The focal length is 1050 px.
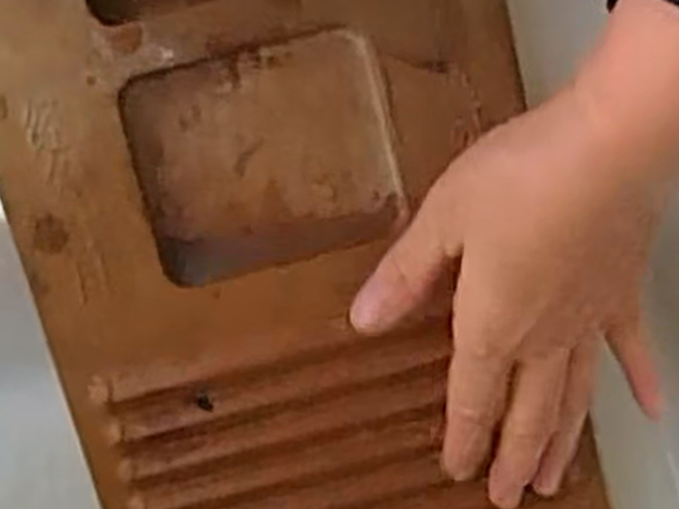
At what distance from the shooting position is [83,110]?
1.364 feet

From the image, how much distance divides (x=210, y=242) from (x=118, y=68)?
0.248ft

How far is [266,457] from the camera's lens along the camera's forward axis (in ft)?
1.42

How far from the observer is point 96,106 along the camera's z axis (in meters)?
0.42

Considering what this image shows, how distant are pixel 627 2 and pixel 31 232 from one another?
0.779ft

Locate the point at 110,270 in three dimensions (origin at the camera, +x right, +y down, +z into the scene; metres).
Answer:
(-0.092, 0.007, 0.421)

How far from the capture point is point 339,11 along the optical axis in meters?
0.42

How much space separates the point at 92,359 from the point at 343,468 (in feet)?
0.37

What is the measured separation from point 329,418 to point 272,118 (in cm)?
12.4

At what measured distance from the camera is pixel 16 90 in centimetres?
41.3

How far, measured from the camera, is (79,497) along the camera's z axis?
527mm

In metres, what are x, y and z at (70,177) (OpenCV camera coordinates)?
(-0.106, -0.030, 0.418)

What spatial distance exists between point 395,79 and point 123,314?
143 millimetres

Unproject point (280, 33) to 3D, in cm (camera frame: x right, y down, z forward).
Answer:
(-2.3, -8.5, 42.0)

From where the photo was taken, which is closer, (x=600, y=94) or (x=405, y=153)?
(x=600, y=94)

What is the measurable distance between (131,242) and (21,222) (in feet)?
0.14

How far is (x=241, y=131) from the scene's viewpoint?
43.0 cm

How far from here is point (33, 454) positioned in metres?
0.53

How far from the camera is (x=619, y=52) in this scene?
332mm

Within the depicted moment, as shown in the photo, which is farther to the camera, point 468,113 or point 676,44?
point 468,113
